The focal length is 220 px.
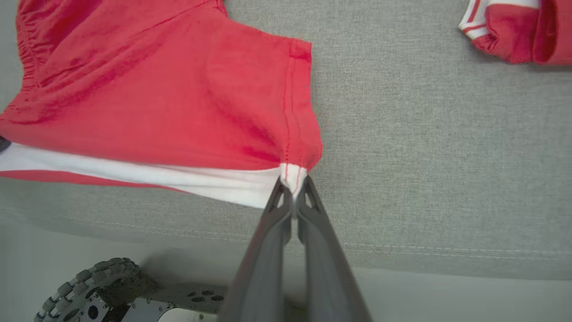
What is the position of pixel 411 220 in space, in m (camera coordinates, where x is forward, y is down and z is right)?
(0.158, 0.043, 0.091)

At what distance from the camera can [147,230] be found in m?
0.200

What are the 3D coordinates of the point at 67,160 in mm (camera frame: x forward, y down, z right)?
(192, 0, -195)

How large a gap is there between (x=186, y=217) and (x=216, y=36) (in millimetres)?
156

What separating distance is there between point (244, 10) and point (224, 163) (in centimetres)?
13.7

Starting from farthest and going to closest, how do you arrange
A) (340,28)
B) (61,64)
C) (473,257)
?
(61,64)
(340,28)
(473,257)

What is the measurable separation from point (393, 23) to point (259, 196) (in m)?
0.173

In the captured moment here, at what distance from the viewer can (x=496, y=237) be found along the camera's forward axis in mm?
148

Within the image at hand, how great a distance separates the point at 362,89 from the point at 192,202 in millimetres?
168

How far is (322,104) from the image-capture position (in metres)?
0.174

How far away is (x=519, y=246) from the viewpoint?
0.477ft

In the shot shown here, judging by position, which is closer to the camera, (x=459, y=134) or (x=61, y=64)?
(x=459, y=134)

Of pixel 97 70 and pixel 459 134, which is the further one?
pixel 97 70

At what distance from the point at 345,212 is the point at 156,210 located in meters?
0.164

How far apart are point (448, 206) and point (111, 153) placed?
0.269 m

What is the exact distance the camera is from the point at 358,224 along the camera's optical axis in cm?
16.4

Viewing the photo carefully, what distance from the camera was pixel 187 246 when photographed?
0.633ft

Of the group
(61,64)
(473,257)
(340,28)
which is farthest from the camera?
(61,64)

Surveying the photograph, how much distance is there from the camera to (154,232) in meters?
0.198

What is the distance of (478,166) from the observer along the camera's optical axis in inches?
6.06

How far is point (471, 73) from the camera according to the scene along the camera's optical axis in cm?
16.2

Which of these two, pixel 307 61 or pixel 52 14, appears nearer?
pixel 307 61

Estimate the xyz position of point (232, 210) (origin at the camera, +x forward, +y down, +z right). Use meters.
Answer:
(0.186, 0.042, -0.044)
